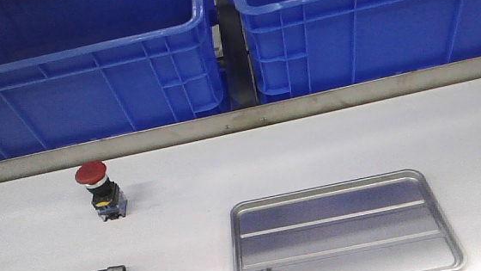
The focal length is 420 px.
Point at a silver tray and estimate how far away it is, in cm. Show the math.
Location: (370, 235)
Edges: (234, 260), (445, 221)
Size in the image = sqrt((445 - 234)^2 + (260 - 221)^2) = 215 px
Real size: about 23.0 cm
Distance = focal length * real size / size in the image = 420 * 23.0 / 215 = 44.9 cm
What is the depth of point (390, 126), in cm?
58.0
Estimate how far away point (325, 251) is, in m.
0.46
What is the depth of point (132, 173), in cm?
61.5
